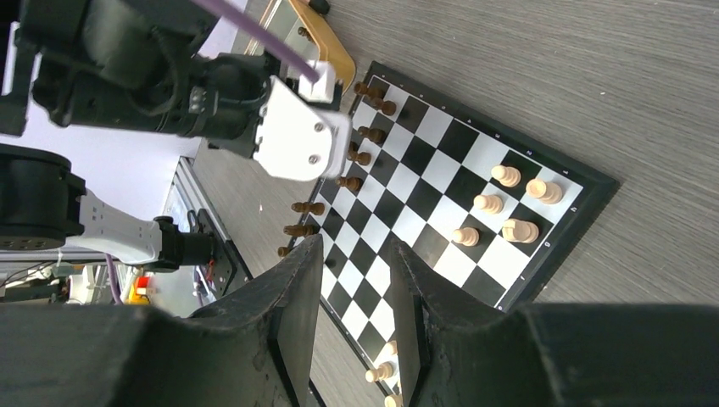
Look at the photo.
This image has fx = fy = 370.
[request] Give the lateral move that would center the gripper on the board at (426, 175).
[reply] 6.5 centimetres right to line up with the board.
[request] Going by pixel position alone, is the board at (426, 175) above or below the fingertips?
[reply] In the camera image, the board at (426, 175) is above the fingertips.
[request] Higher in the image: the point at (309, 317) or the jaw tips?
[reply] The jaw tips are higher in the image.
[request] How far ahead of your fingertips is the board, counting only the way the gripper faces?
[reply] 16.7 centimetres forward.
